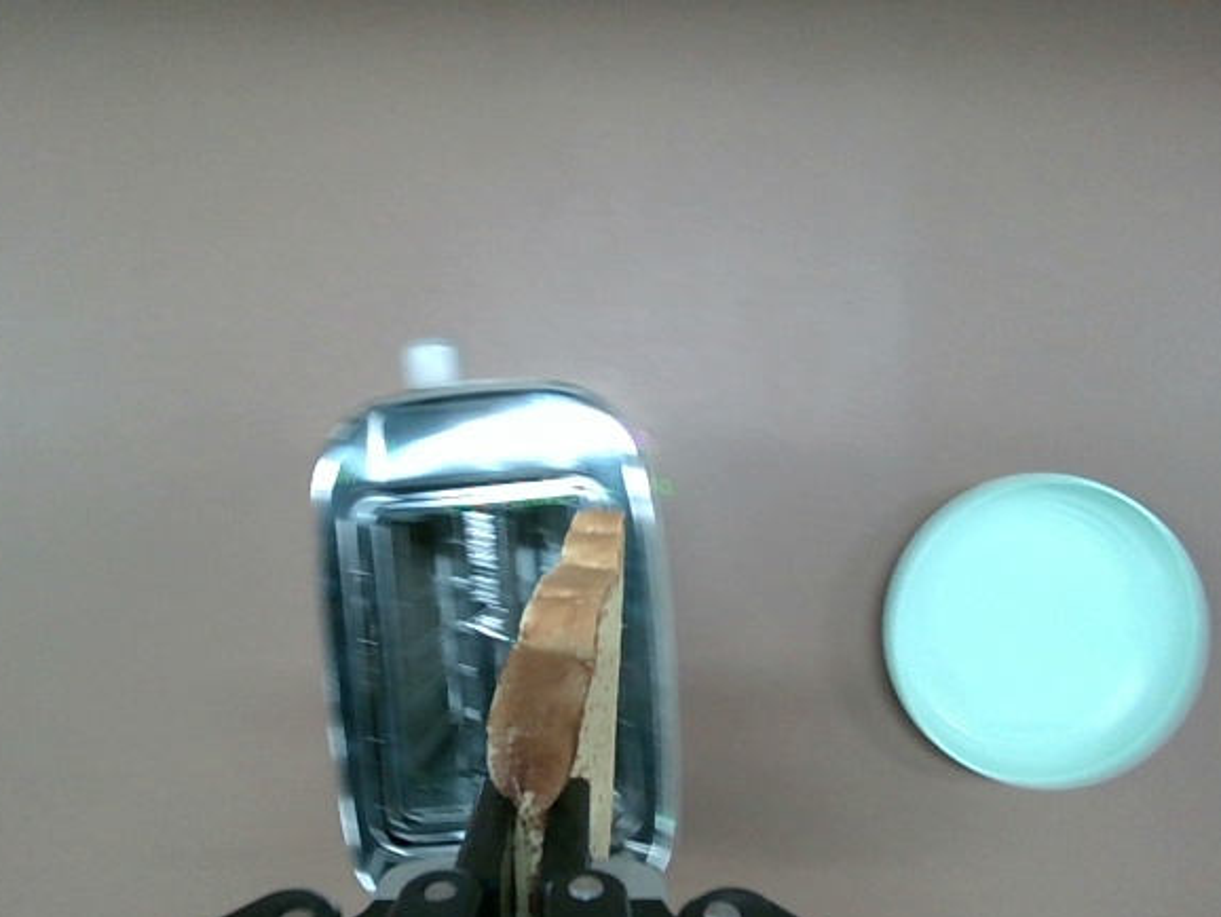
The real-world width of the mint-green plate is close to 20 cm.
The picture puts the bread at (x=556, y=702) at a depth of 16 cm.
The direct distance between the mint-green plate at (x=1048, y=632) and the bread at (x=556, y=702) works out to 49 cm.
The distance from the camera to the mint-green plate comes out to 53 cm.
